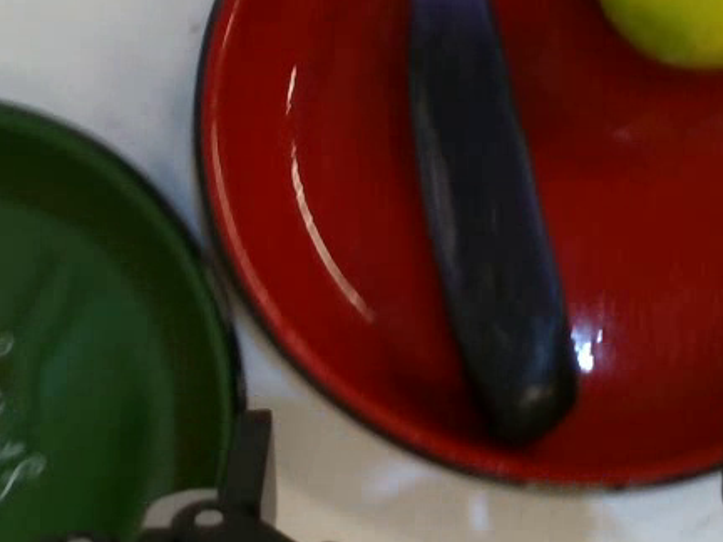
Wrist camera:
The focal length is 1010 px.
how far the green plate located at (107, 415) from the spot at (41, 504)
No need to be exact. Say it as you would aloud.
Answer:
Four centimetres.
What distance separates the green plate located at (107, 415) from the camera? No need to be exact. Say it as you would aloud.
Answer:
Thirty-five centimetres.
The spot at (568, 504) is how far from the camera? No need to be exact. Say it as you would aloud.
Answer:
Thirty-four centimetres.
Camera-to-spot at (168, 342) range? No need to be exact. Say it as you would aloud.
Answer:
Thirty-four centimetres.
